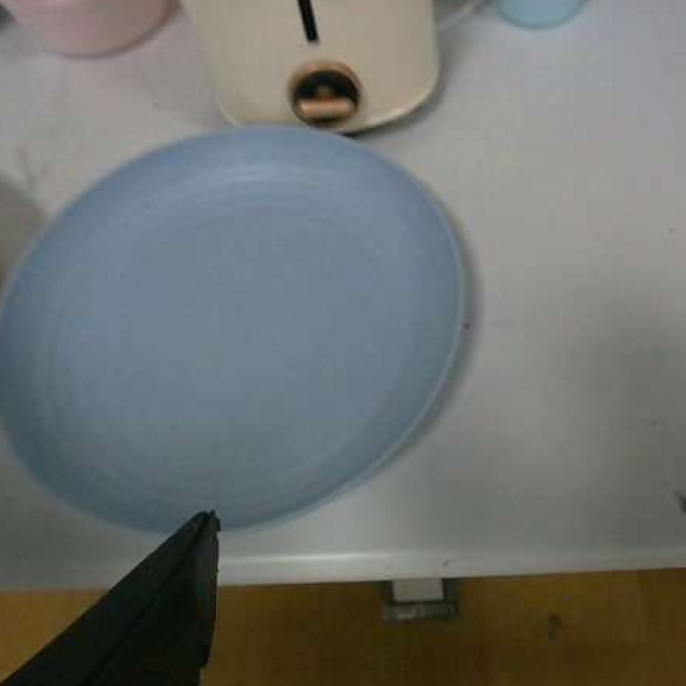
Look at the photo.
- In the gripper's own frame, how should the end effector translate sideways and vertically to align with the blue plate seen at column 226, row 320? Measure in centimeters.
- left by 9.8 centimeters / down by 6.9 centimeters
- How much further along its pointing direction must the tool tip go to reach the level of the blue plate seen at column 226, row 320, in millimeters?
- 220 millimeters
